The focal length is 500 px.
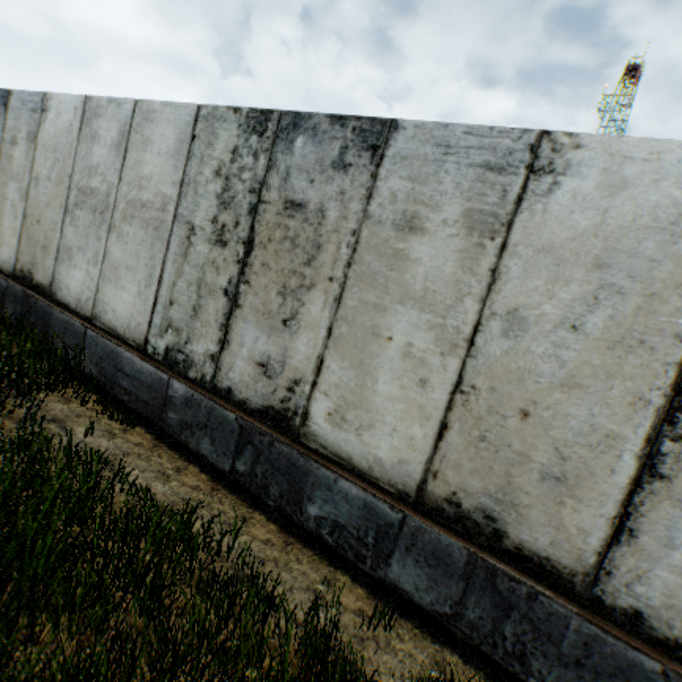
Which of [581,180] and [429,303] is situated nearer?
[581,180]

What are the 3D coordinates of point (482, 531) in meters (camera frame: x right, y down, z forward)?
(1.02, 1.39, 3.83)

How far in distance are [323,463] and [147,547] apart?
5.51 ft

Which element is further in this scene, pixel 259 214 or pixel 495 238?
pixel 259 214

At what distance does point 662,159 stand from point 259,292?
3295 mm

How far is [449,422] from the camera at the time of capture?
3.97 m

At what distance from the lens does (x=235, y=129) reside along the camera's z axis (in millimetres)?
5184

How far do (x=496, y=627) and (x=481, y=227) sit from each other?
2.88 metres

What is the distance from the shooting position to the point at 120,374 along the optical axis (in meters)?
6.08

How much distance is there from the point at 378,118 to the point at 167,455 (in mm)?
4025

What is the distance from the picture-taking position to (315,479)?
454cm

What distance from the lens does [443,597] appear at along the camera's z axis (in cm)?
393

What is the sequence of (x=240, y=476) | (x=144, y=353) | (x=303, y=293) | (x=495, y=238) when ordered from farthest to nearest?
1. (x=144, y=353)
2. (x=240, y=476)
3. (x=303, y=293)
4. (x=495, y=238)

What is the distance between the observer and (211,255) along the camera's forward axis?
17.5 ft

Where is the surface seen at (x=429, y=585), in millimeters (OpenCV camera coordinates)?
(663, 1882, 3984)

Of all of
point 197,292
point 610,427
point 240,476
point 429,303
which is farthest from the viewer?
point 197,292

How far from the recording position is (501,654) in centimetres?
371

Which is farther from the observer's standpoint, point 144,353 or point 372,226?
point 144,353

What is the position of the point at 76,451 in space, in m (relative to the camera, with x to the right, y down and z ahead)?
(-2.55, 1.06, 4.62)

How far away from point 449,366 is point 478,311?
0.47m

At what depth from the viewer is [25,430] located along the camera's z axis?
15.6ft

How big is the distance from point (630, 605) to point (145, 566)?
313cm

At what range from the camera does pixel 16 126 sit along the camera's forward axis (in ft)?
25.4
